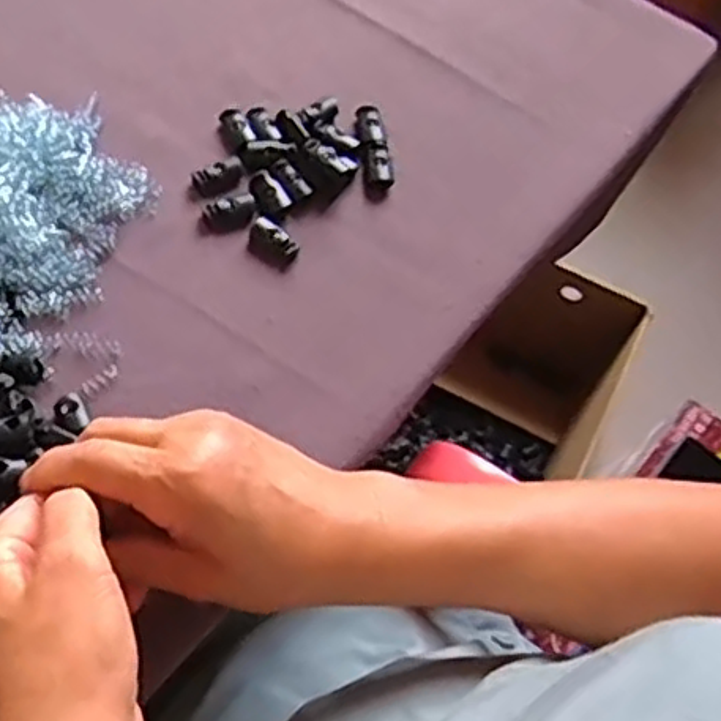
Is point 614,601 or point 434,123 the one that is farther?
point 434,123

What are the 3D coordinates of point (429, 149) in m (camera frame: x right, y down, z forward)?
(0.037, -0.122, 0.539)

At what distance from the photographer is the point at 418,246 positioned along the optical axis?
50.4 centimetres

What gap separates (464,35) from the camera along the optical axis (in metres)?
0.589

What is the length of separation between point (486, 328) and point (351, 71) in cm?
53.8

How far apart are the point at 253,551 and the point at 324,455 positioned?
10.9cm

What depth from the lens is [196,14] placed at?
568 mm

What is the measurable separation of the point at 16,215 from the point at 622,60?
1.265 feet

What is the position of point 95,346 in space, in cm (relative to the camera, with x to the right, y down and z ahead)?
(-13.3, -0.7, 43.7)

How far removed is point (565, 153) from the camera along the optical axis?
55.4 cm

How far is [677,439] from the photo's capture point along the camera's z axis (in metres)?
0.956

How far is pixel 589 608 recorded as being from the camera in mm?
379

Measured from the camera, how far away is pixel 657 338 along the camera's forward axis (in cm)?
157.6

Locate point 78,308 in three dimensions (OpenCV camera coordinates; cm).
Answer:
(-14.5, -2.7, 44.4)

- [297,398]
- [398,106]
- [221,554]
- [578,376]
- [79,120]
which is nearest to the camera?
[221,554]

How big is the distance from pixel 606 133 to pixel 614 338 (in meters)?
0.453

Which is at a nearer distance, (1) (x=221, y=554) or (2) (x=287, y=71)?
(1) (x=221, y=554)

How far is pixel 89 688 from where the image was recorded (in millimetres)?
274

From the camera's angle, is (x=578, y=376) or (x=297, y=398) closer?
(x=297, y=398)

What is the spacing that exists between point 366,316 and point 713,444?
60.2 centimetres

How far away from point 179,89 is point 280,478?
0.288m

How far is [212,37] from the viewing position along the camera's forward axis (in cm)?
56.2

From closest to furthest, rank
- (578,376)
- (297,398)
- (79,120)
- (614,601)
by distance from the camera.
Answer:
1. (614,601)
2. (297,398)
3. (79,120)
4. (578,376)
